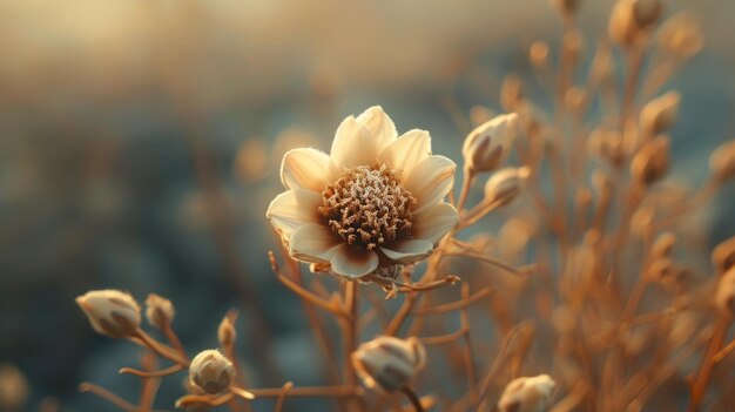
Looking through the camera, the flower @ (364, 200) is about 0.194 m away.
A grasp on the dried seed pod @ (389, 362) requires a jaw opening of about 0.008 m.
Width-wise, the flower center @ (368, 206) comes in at 0.014 m.
